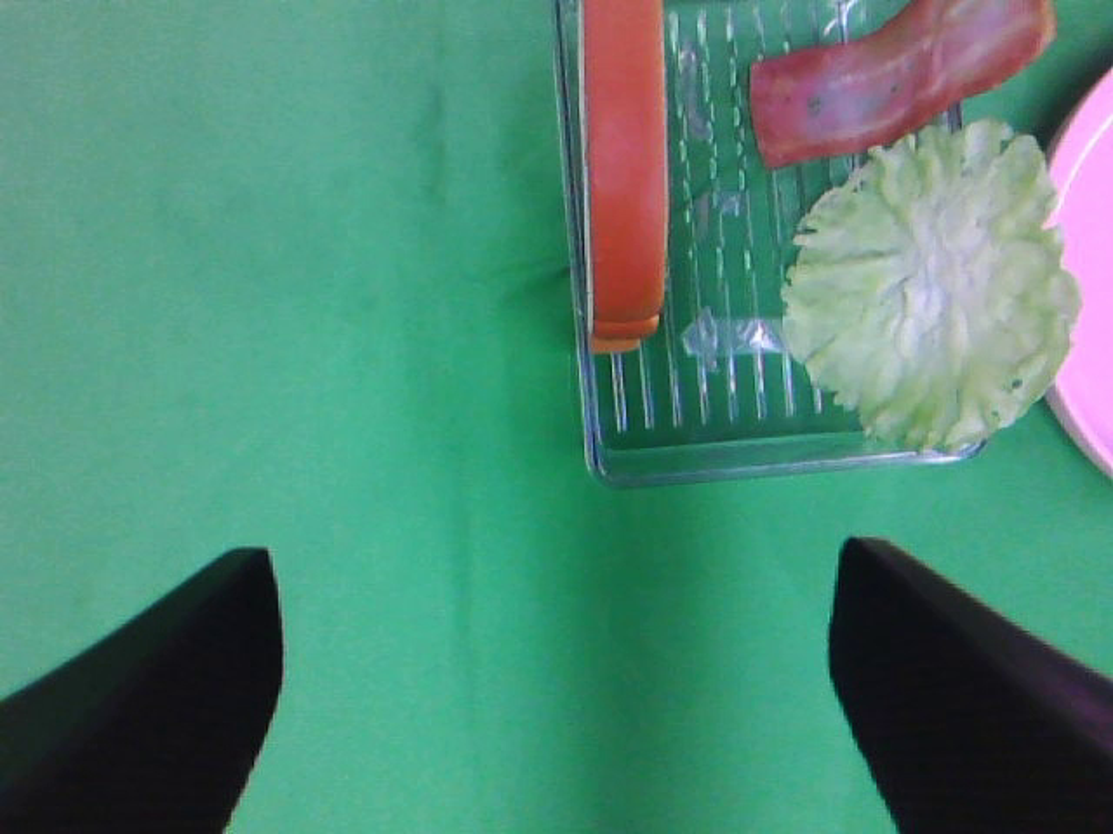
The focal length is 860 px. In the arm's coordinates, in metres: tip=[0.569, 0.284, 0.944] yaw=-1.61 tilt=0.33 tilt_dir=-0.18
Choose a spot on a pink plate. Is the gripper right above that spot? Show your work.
Pink plate: at (1080, 395)
Going straight down, the gripper lands at: (516, 442)
Gap right in the picture ≈ 0.206 m
Gap up in the picture ≈ 0.021 m
Picture right, in the arm's axes = (cos(yaw), sin(yaw)) = (cos(-1.61), sin(-1.61)) = (-0.039, -0.999)
Picture up, in the arm's axes = (-sin(yaw), cos(yaw)) = (0.999, -0.039)
Move = gap right · picture right + gap up · picture up = 0.206 · (-0.039, -0.999) + 0.021 · (0.999, -0.039) = (0.013, -0.207) m
Target = tip + move = (0.569, 0.284) + (0.013, -0.207) = (0.582, 0.077) m
Length of the move = √(0.013² + (-0.207)²) = 0.207 m
Lined up (within 0.02 m)? 0.207 ≥ 0.02, so no
